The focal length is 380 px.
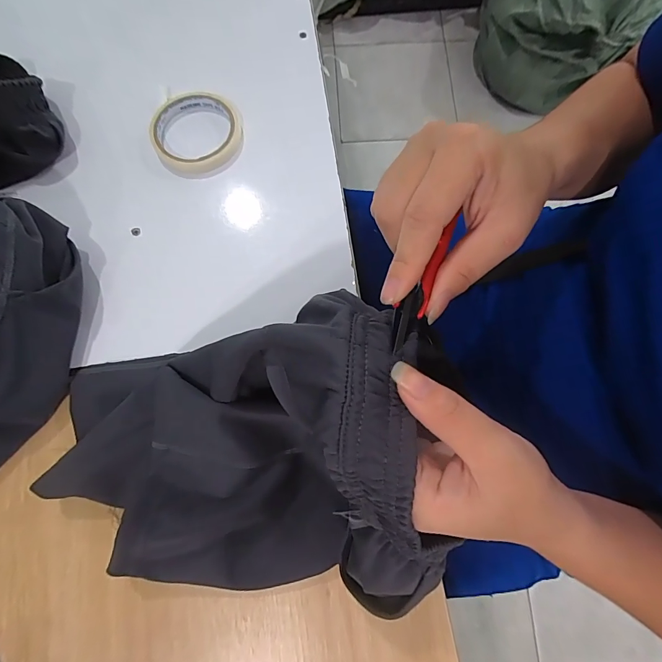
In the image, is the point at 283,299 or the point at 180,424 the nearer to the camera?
the point at 180,424

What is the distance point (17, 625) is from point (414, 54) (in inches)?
69.14

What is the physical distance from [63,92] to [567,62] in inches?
57.94

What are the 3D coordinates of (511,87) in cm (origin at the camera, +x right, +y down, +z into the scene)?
(58.1, -78.2, 122.3)

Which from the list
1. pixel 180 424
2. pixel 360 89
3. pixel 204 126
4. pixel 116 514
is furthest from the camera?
pixel 360 89

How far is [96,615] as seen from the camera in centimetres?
32.1

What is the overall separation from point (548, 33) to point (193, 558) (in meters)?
1.468

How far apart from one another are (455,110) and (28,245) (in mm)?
1478

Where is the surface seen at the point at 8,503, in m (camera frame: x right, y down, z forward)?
(-0.288, 0.153, 0.339)

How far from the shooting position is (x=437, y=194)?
17.2 cm

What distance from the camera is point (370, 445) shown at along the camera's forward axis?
0.172 meters

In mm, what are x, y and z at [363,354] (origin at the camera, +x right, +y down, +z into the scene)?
(16, 12, 183)

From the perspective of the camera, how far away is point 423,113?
1.411 meters

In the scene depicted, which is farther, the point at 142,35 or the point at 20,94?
the point at 142,35

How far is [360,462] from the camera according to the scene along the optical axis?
0.174 metres

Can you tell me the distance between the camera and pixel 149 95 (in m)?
1.262

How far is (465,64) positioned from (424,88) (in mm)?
184

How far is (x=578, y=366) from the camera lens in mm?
280

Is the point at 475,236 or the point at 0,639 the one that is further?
the point at 0,639

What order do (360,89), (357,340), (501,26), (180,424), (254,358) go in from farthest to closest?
(360,89), (501,26), (180,424), (254,358), (357,340)

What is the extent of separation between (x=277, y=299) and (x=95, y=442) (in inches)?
7.79

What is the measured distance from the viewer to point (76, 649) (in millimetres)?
316

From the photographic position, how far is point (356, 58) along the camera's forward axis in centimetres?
137.5
